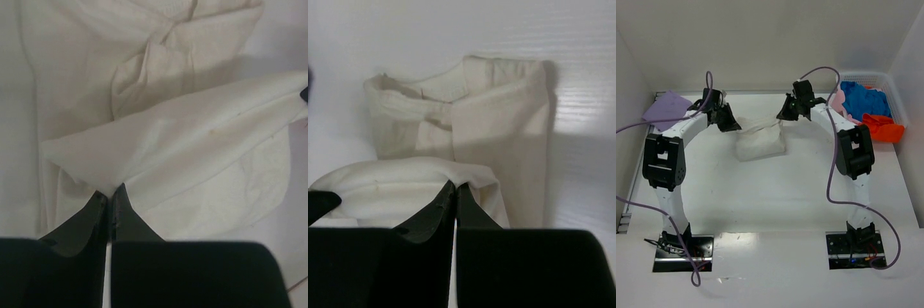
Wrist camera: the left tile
(1) How far is the off-white t-shirt located at (182, 145) from where the picture was taken (cm)? Roughly is fine. Number only.
Solution: 17
(2) Has the spot at (101, 244) got more than 3cm of space between it and the camera?
Solution: yep
(3) What is the depth value of the spot at (152, 1) (cm)? Roughly is fine. Number only.
Solution: 22
(4) Of the spot at (295, 42) and the spot at (278, 79), which lies nearer to the camera?
Solution: spot at (278, 79)
(5) Distance between the off-white t-shirt located at (182, 145) and the spot at (148, 68) please
Measure in cm. Roughly is fine. Number only.
Solution: 8
(6) distance from camera to the spot at (55, 101) (cm)? Roughly is fine. Number only.
Solution: 19
(7) What's the 3D distance the spot at (101, 244) to the spot at (278, 79) (cm)? Roughly is fine. Number only.
Solution: 18
